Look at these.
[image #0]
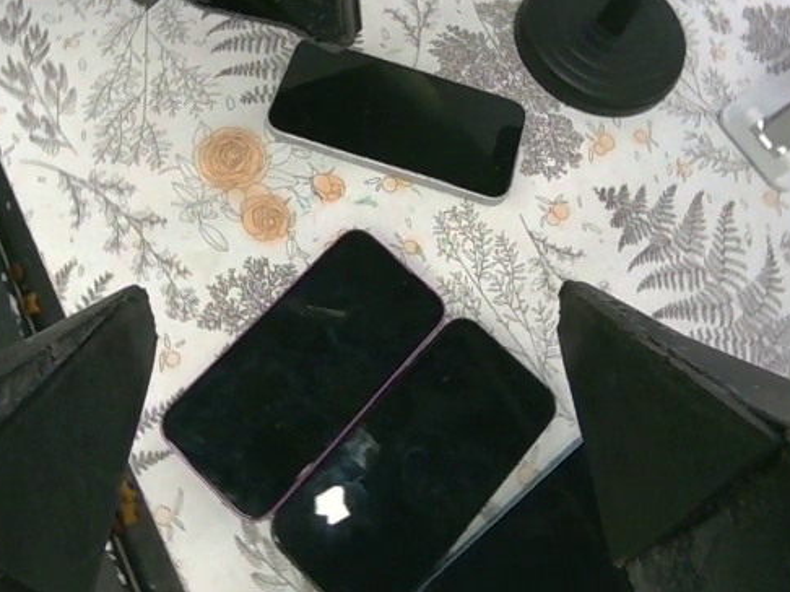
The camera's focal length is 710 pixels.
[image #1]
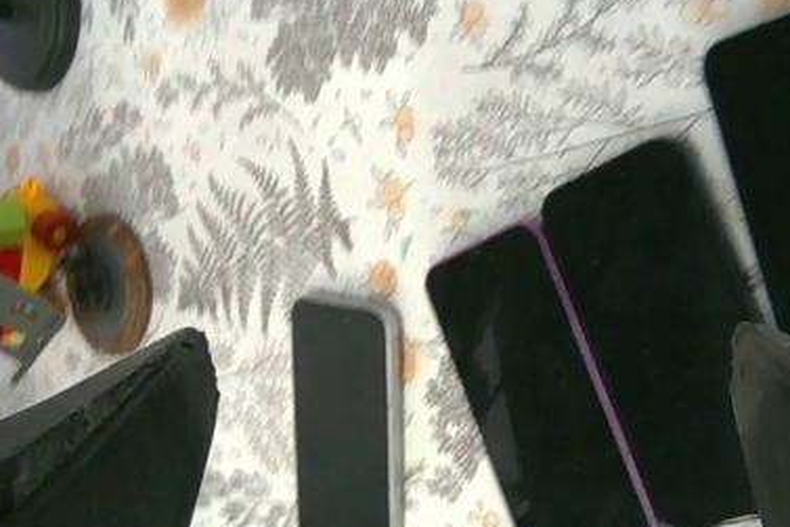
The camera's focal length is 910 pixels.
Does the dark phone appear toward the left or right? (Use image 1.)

Right

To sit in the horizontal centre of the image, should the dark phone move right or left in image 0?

Right

